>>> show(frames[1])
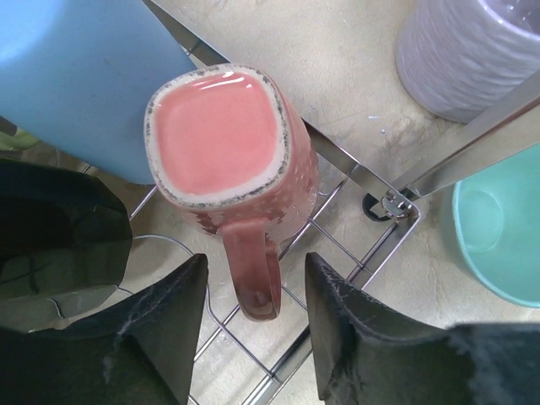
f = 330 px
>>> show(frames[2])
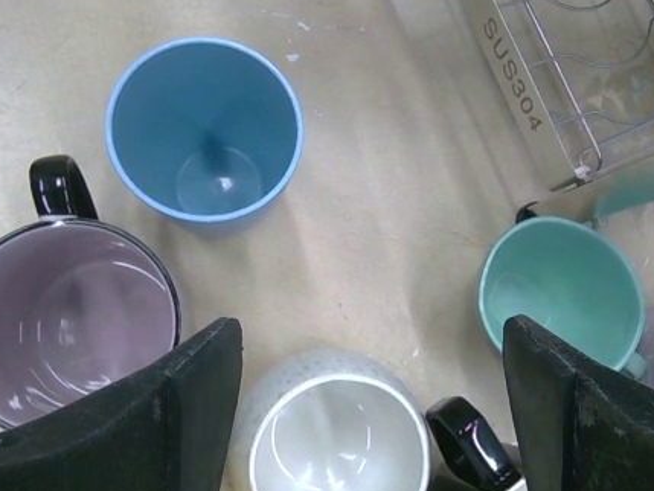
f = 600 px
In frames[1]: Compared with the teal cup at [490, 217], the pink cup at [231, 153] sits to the left in the photo.
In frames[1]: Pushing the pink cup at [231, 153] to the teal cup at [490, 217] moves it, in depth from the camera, farther
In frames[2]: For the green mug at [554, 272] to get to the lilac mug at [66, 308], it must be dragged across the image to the left.
